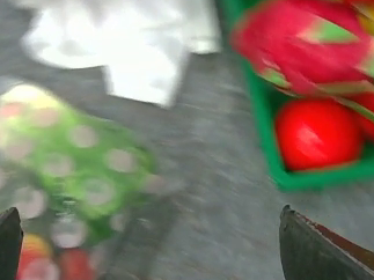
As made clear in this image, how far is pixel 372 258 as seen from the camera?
101 millimetres

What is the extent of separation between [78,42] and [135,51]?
7.7cm

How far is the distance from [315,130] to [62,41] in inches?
12.61

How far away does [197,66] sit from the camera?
0.538 m

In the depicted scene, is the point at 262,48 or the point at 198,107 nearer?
the point at 262,48

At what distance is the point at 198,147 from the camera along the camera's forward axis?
0.492 meters

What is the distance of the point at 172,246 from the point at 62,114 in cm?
16.8

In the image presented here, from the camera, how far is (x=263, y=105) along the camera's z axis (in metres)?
0.438

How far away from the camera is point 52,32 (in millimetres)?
548

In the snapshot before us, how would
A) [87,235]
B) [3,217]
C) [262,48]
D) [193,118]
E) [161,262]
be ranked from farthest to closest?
[193,118] → [161,262] → [262,48] → [87,235] → [3,217]

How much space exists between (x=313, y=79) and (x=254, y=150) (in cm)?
11.4

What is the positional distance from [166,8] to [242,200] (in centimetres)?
23.8

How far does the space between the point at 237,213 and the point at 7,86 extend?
10.56 inches

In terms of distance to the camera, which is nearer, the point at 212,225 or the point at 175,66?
the point at 212,225

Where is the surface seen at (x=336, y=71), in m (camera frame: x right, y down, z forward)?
(0.125, -0.058, 0.392)

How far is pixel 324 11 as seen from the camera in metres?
0.385

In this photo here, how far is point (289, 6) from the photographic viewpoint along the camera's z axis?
39.9 centimetres

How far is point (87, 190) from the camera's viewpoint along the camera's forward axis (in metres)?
0.370

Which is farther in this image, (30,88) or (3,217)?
(30,88)

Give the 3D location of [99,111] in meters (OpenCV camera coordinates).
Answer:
(-0.102, -0.033, 0.520)

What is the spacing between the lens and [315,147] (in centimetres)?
41.0

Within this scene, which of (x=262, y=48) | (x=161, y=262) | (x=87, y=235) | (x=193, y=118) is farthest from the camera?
(x=193, y=118)

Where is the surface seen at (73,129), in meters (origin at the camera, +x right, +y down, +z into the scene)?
(-0.101, -0.010, 0.399)
